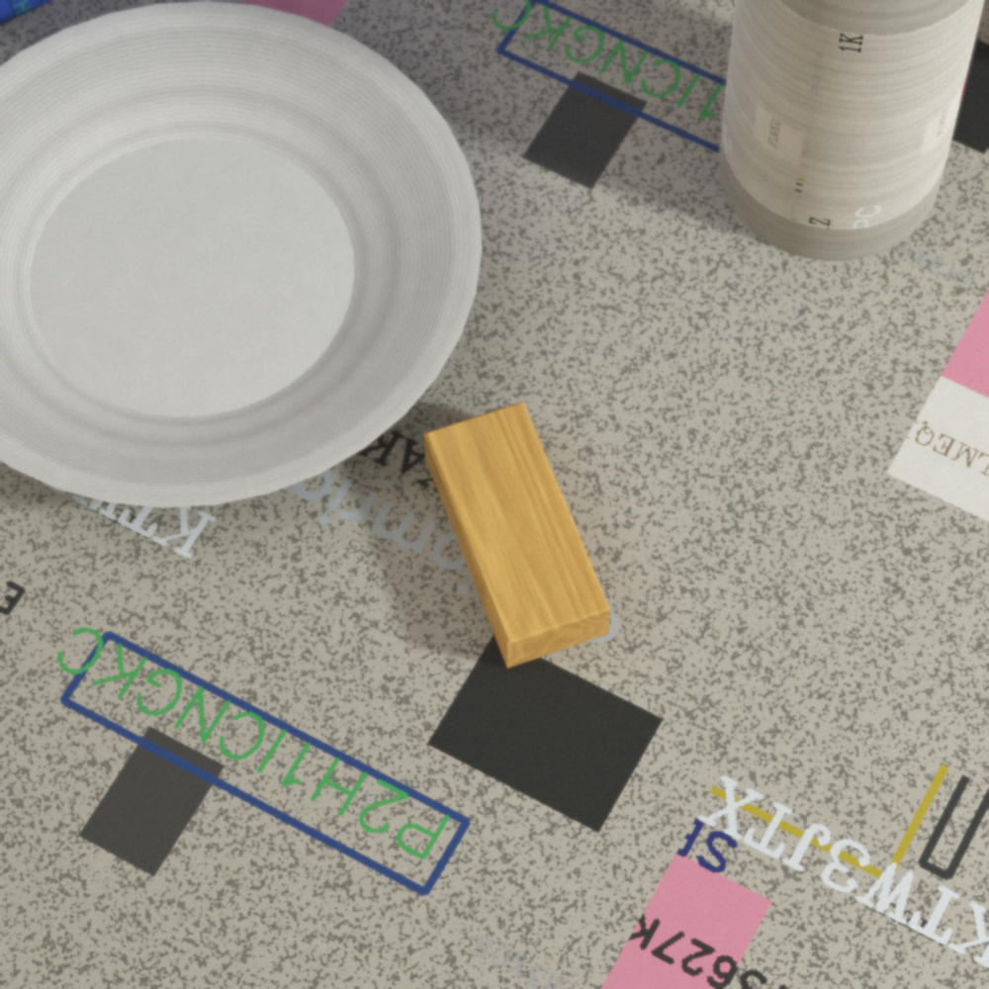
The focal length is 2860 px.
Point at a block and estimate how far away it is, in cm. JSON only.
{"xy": [516, 534], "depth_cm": 67.0}
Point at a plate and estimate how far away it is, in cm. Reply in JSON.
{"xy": [220, 252], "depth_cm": 71.8}
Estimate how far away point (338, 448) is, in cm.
67.6
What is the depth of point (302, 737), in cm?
66.3
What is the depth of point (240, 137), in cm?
73.3
